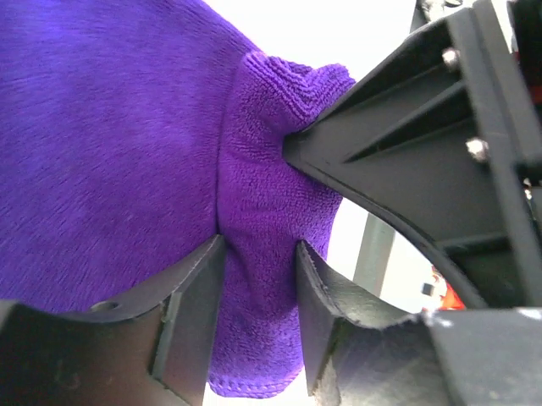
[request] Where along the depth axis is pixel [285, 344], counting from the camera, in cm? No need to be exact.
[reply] 14 cm.
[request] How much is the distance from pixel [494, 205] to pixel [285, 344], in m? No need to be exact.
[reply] It's about 0.10 m.
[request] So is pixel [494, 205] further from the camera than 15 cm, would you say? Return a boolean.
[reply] false
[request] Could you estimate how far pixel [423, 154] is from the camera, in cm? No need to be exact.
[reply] Looks like 10 cm.
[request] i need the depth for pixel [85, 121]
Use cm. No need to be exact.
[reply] Approximately 10 cm.
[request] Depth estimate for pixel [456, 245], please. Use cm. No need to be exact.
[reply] It's about 8 cm away.
